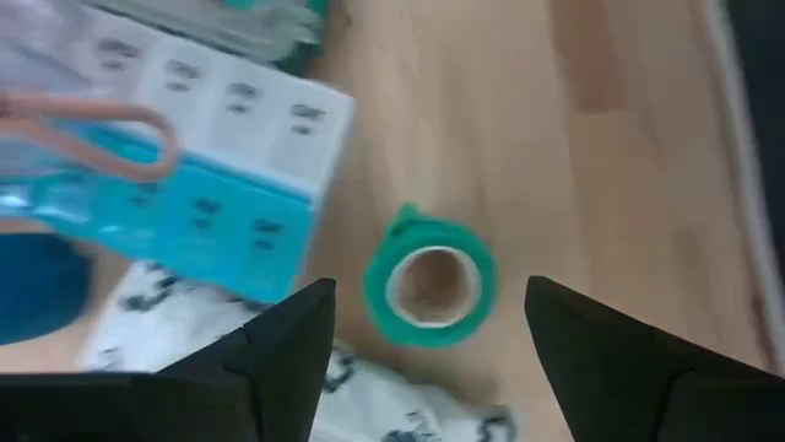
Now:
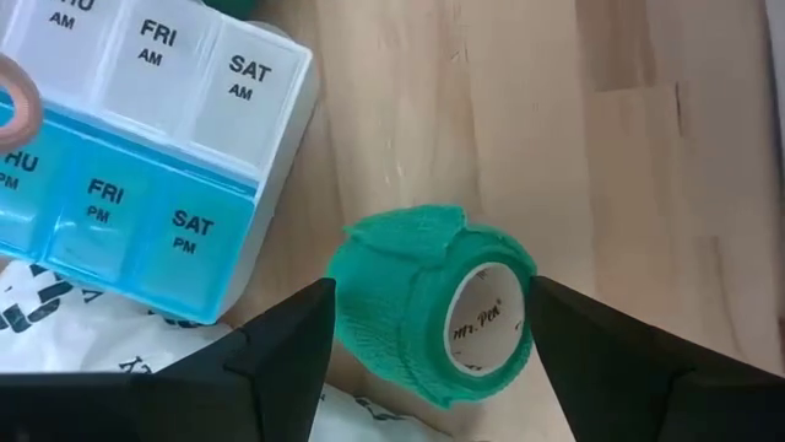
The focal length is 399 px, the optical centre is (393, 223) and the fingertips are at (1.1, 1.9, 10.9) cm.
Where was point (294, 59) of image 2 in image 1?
[341, 104]
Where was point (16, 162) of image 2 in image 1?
[142, 188]
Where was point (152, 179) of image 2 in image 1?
[237, 196]
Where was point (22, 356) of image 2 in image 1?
[143, 331]
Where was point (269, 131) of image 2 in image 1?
[321, 157]
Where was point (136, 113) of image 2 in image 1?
[226, 149]
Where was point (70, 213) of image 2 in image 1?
[178, 223]
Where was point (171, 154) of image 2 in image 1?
[250, 176]
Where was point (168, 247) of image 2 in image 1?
[250, 246]
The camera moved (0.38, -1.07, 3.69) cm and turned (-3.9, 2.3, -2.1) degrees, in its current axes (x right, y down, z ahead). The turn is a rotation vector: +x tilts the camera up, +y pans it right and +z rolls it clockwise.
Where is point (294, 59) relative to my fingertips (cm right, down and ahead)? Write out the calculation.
Match in image 1: (341, 104)
Lens distortion: small
Corrected for the turn = (341, 104) rotated by (3.9, -2.3, 2.1) degrees = (328, 71)
Disparity in x = 328 - 294 = 34 px
Pixels from centre = 328 - 393 = -65 px
Depth = (focal length × move right - pixels from centre × move ahead) / disparity = (399 × 0.38 - (-65) × 3.69) / 34 = (151.62 - (-239.85)) / 34 = 391.47 / 34 = 11.5 cm
Right of the camera = (x - centre x) × depth / focal length = (294 - 393) × 11.5 / 399 = -2.9 cm
Down from the camera = (y - centre y) × depth / focal length = (59 - 223) × 11.5 / 399 = -4.7 cm
From the fingertips = (right, down, depth) - fingertips = (-2.9, -4.7, 11.5) - (1.1, 1.9, 10.9) = (-4.0, -6.6, 0.6) cm
Would closing now pinch that exact spot? no
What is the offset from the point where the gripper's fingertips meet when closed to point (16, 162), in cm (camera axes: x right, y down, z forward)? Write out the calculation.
Match in image 1: (142, 188)
Lens distortion: small
Corrected for the turn = (142, 188) rotated by (3.9, -2.3, 2.1) degrees = (119, 149)
Disparity in x = 119 - 16 = 103 px
Pixels from centre = 119 - 393 = -274 px
Depth = (focal length × move right - pixels from centre × move ahead) / disparity = (399 × 0.38 - (-274) × 3.69) / 103 = (151.62 - (-1011.06)) / 103 = 1162.68 / 103 = 11.3 cm
Right of the camera = (x - centre x) × depth / focal length = (16 - 393) × 11.3 / 399 = -10.7 cm
Down from the camera = (y - centre y) × depth / focal length = (162 - 223) × 11.3 / 399 = -1.7 cm
From the fingertips = (right, down, depth) - fingertips = (-10.7, -1.7, 11.3) - (1.1, 1.9, 10.9) = (-11.8, -3.6, 0.4) cm
Would closing now pinch that exact spot? no
